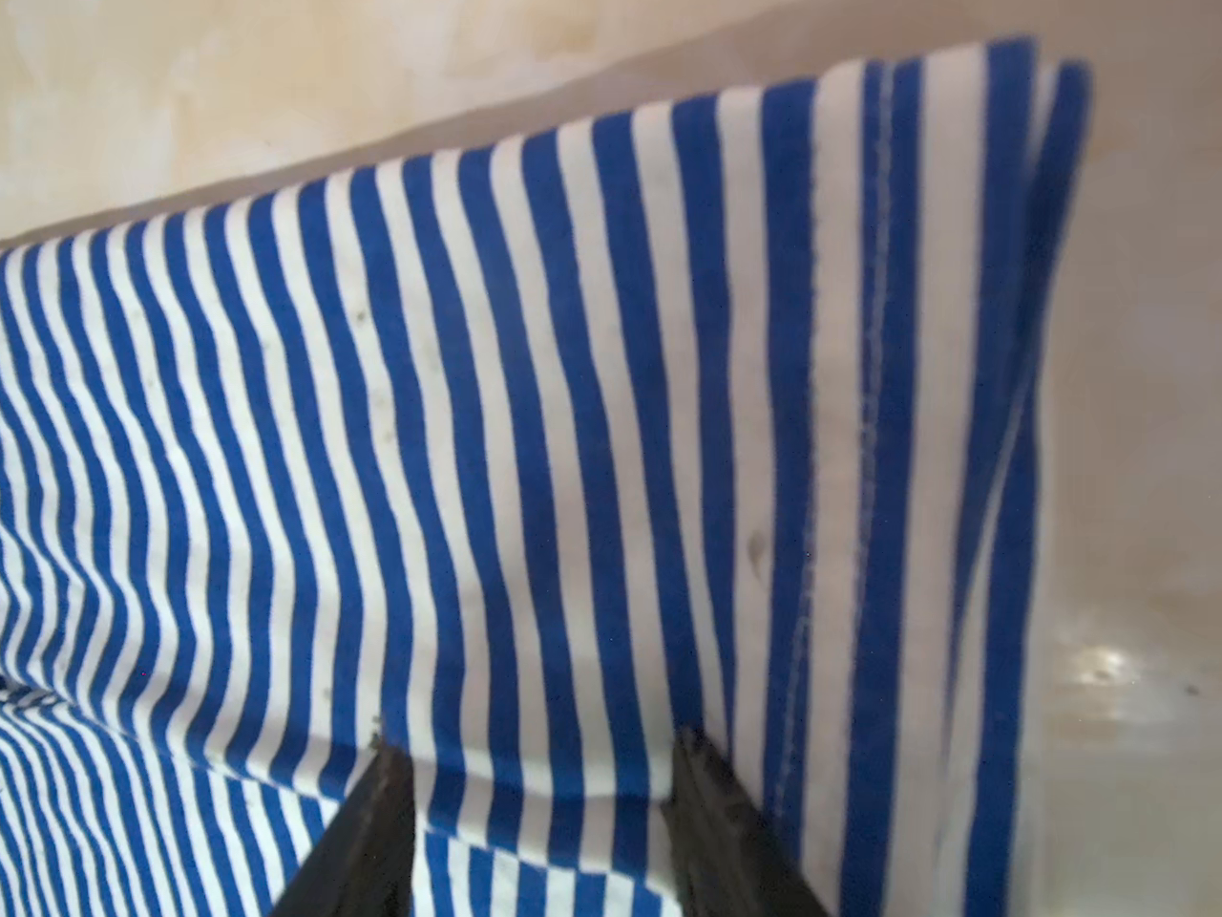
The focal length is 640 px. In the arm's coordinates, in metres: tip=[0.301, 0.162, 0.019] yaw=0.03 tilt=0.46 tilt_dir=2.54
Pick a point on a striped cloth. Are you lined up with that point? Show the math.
Striped cloth: pixel (518, 454)
Going straight down, the gripper lands at: (571, 751)
Error right in the image ~ -0.009 m
Error up in the image ~ 0.045 m
Image right, in the arm's axes = (cos(yaw), sin(yaw)) = (cos(0.03), sin(0.03)) = (1.000, 0.030)
Image up, in the arm's axes = (-sin(yaw), cos(yaw)) = (-0.030, 1.000)
Move = error right * image right + error up * image up = -0.009 * (1.000, 0.030) + 0.045 * (-0.030, 1.000) = (-0.010, 0.045) m
Target = tip + move = (0.301, 0.162) + (-0.010, 0.045) = (0.291, 0.207) m
Length of the move = sqrt((-0.010)**2 + 0.045**2) = 0.046 m
Lined up (within 0.02 m)? 0.046 >= 0.02, so no
